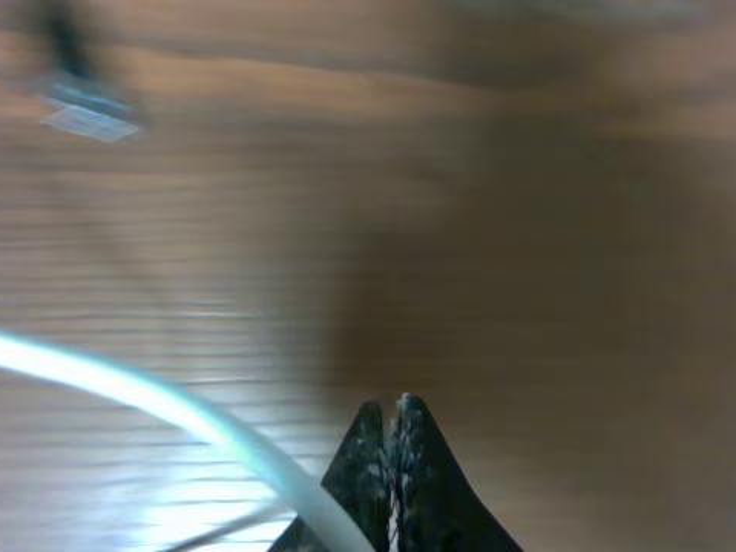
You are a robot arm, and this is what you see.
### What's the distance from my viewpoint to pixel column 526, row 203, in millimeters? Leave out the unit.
150

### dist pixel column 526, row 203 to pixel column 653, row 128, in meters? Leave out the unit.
0.049

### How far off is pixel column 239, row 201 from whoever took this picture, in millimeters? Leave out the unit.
146

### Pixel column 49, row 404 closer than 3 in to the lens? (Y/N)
N.

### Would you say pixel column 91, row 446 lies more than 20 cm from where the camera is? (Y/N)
N.

